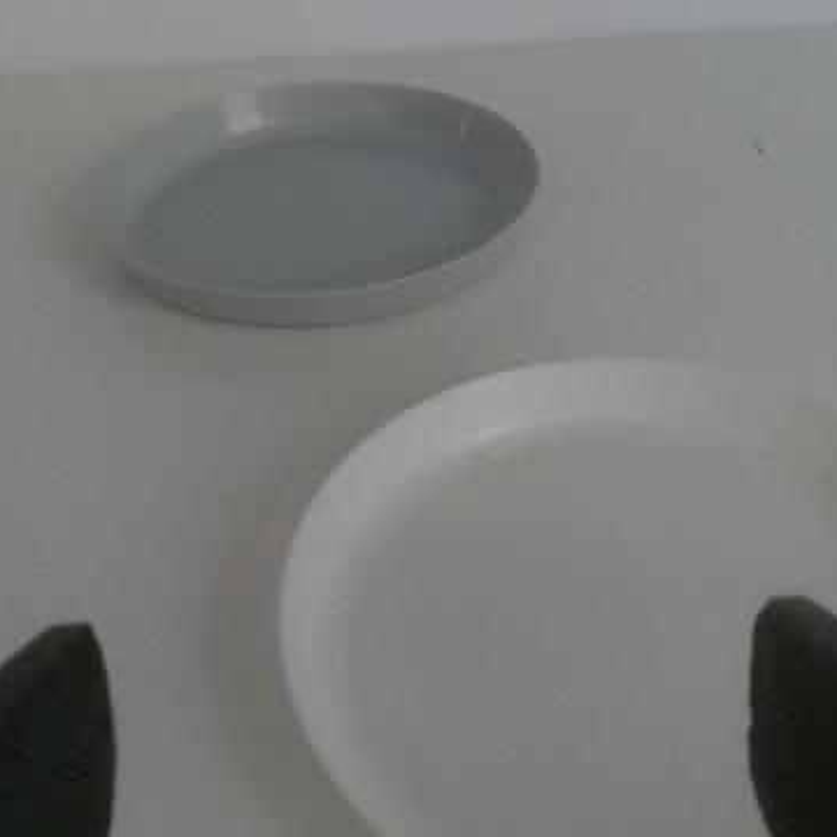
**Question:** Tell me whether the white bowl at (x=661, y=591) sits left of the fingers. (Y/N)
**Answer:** N

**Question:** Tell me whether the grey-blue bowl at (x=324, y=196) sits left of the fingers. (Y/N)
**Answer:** Y

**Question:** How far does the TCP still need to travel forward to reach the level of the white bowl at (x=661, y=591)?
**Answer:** About 15.8 centimetres along the axis.

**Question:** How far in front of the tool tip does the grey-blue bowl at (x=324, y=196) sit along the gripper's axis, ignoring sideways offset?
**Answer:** Approximately 39.1 centimetres.

